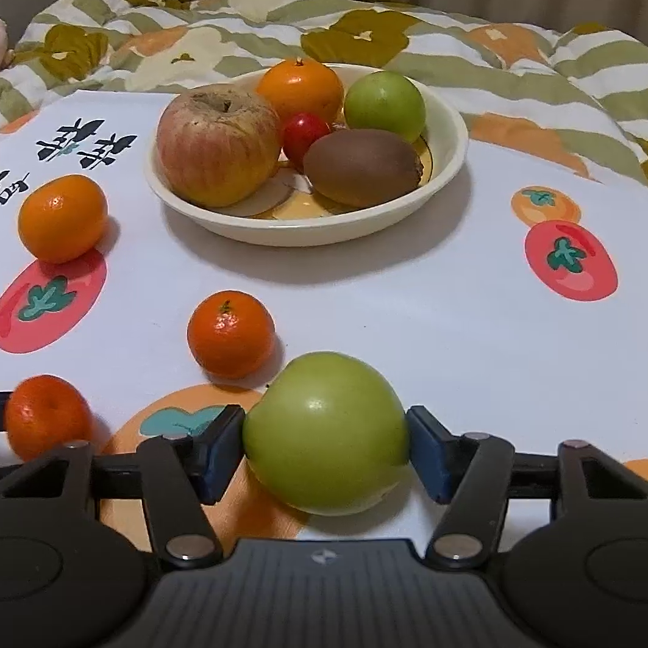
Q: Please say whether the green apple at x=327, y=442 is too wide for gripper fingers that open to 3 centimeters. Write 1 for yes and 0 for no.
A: 1
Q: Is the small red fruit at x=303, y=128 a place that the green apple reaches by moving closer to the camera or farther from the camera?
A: farther
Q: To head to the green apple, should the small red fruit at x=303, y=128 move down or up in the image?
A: down
